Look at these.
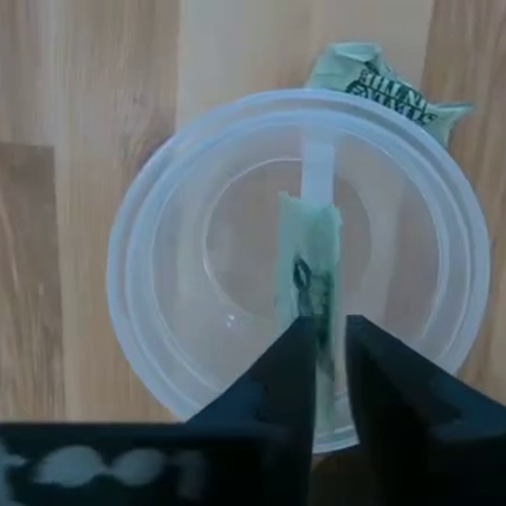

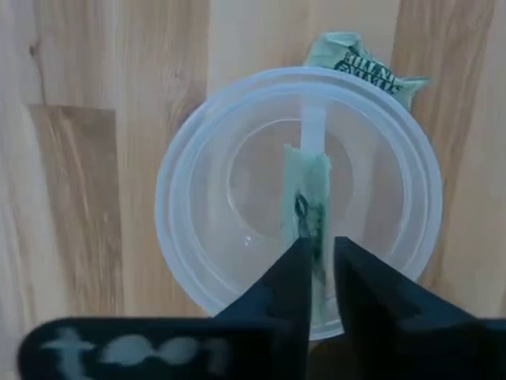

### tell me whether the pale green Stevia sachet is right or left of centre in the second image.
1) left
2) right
2

